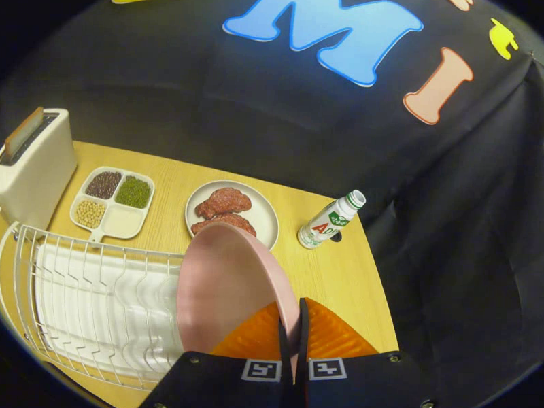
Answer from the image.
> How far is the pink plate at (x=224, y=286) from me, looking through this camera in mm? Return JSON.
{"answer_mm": 211}
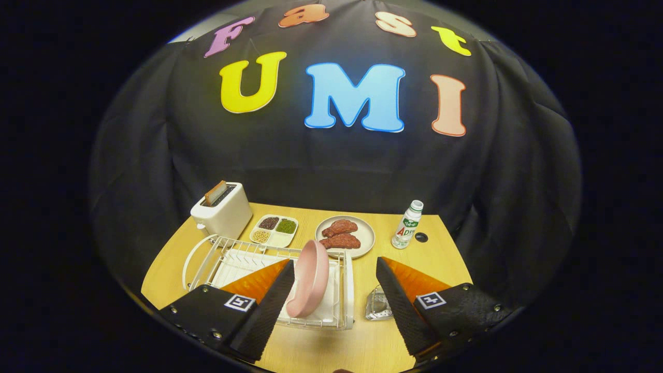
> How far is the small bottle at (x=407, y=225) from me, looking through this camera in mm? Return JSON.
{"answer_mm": 459}
